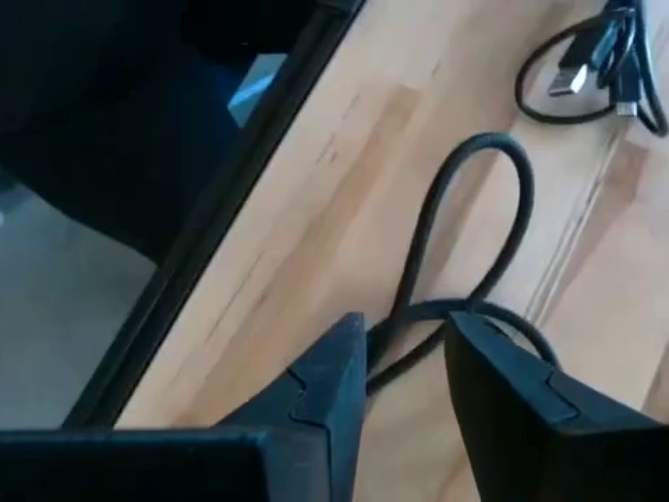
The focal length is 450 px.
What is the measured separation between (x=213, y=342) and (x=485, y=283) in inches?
4.69

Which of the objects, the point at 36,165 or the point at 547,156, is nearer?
the point at 547,156

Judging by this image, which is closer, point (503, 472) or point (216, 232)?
point (503, 472)

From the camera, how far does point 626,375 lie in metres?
0.161

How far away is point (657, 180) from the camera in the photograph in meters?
0.176

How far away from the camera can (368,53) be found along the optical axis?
8.76 inches

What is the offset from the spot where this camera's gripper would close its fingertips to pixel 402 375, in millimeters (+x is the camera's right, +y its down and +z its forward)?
(9, 32, 72)

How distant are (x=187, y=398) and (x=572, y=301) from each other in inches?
6.52

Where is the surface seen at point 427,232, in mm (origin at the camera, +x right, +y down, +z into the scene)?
(32, -6, 153)

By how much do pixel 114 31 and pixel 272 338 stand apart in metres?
0.381

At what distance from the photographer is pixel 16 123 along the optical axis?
497 millimetres

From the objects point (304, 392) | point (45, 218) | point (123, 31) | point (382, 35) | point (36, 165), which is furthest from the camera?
point (45, 218)

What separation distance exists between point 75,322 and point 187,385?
3.731ft

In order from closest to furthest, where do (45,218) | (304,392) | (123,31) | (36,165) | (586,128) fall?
(304,392) < (586,128) < (123,31) < (36,165) < (45,218)

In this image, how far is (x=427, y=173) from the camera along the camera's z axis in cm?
20.0

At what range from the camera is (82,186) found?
0.461 metres

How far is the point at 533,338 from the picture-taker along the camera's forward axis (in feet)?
0.556

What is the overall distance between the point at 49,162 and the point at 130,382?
0.373m

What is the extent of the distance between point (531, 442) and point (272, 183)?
0.176 metres

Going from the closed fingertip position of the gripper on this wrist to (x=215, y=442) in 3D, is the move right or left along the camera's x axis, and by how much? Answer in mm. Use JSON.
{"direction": "left", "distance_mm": 28}

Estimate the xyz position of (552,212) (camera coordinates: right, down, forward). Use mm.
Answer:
(91, -16, 183)

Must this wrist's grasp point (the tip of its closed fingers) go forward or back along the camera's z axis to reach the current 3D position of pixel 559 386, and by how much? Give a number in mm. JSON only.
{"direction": "back", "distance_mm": 42}

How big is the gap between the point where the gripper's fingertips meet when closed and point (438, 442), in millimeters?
87

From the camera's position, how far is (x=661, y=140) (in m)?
0.179

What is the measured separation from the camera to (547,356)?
0.166m

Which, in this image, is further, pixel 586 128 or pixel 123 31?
pixel 123 31

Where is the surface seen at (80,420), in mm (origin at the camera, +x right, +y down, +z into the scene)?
(-109, 73, 201)
